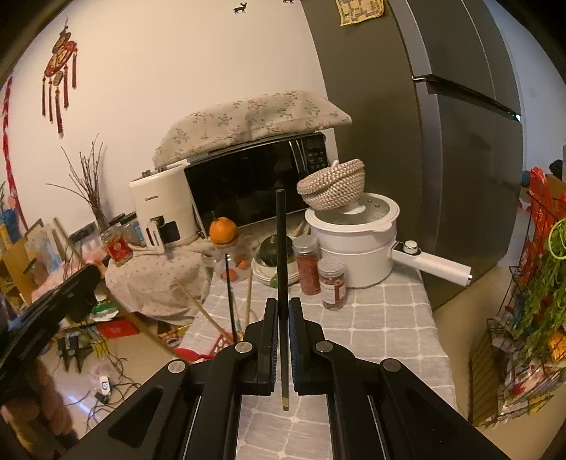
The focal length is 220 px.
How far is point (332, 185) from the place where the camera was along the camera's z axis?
450 millimetres

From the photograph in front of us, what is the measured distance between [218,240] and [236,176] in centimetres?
20.0

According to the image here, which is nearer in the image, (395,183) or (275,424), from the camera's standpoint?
(275,424)

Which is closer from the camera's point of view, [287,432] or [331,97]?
[287,432]

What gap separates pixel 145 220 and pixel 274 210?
46.6 cm

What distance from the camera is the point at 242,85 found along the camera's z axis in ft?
2.399

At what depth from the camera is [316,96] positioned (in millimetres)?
527

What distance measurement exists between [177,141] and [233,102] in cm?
19.2

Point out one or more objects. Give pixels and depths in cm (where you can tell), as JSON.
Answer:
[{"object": "worktop", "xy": [371, 318], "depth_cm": 43.5}, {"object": "black chopstick", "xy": [282, 247]}]

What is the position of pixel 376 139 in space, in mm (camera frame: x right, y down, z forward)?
(313, -370, 627)

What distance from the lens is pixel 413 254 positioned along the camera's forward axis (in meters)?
0.421

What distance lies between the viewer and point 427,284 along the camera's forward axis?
2.030 feet

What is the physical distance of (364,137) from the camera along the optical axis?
2.282 ft

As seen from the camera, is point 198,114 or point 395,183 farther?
point 395,183

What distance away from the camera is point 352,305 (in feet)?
1.583

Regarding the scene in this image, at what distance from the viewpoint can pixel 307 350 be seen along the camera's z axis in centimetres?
8.0

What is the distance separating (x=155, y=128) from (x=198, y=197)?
19.42 inches

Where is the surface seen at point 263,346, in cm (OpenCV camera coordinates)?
(-0.9, 4.0, 8.4)
